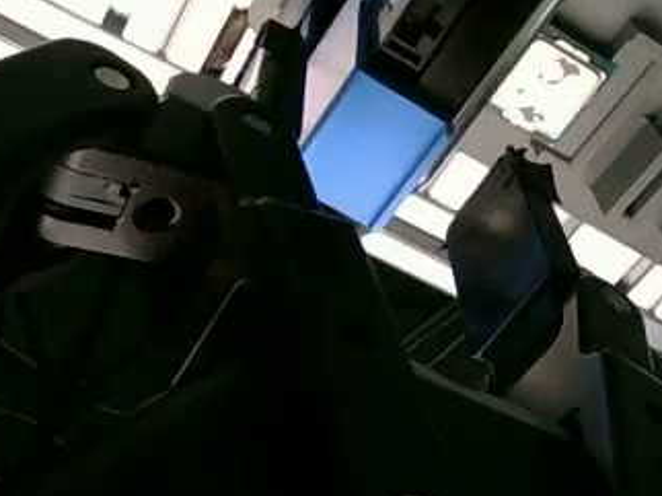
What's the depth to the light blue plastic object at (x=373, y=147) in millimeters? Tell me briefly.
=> Its depth is about 148 mm.
